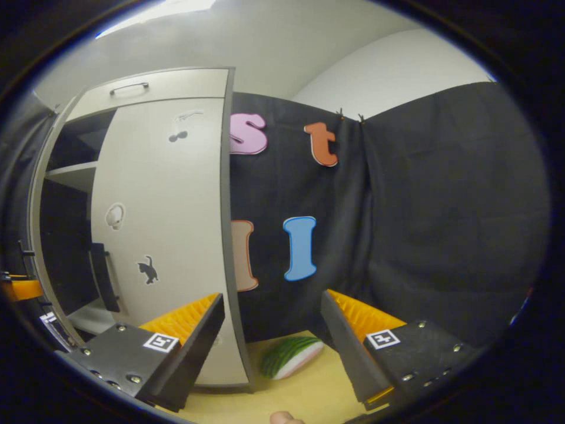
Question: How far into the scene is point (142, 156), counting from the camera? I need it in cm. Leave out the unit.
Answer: 25.3

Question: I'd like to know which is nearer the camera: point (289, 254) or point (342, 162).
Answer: point (289, 254)

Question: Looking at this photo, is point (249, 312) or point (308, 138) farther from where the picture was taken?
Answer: point (308, 138)

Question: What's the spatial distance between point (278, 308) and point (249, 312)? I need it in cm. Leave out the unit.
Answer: 13.0

